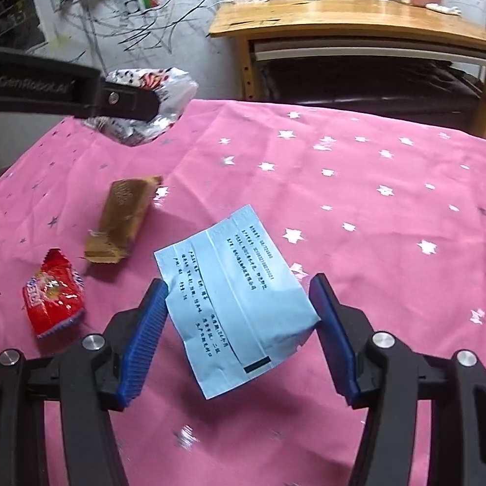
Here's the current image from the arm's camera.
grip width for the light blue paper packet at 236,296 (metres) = 0.05
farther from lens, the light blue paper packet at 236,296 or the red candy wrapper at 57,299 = red candy wrapper
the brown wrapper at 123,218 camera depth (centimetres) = 20
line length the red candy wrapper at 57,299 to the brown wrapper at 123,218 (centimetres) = 8
